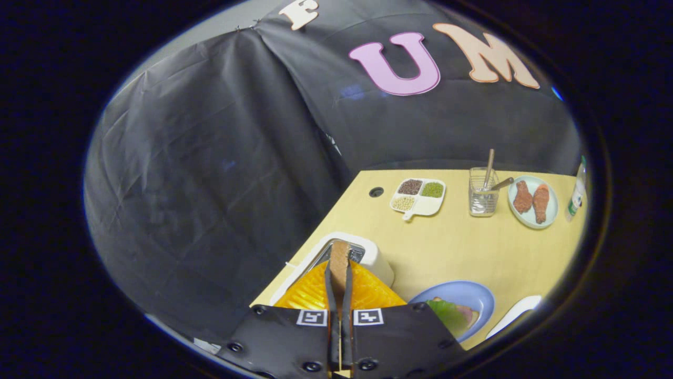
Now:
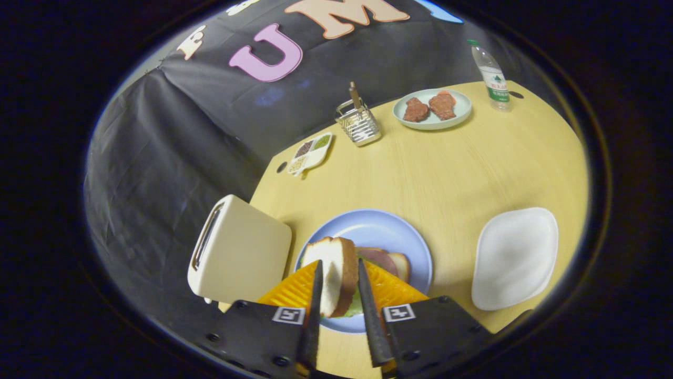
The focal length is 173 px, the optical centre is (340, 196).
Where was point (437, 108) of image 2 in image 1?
[538, 204]
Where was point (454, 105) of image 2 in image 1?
[547, 205]
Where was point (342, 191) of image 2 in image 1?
[450, 256]
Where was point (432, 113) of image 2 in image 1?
[532, 208]
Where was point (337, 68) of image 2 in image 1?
[467, 113]
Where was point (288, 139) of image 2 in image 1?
[382, 159]
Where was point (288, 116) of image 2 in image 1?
[397, 138]
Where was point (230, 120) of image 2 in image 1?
[329, 116]
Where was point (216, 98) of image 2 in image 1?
[322, 86]
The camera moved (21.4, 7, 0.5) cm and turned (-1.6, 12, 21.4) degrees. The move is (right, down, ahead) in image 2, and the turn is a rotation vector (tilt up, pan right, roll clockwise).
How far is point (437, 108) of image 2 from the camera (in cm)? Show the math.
In image 1: (538, 204)
Lens distortion: too large to triangulate
Depth by eye ~ 30.8 cm
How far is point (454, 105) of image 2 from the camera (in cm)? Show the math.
In image 1: (547, 205)
Lens distortion: too large to triangulate
Depth by eye ~ 29.4 cm
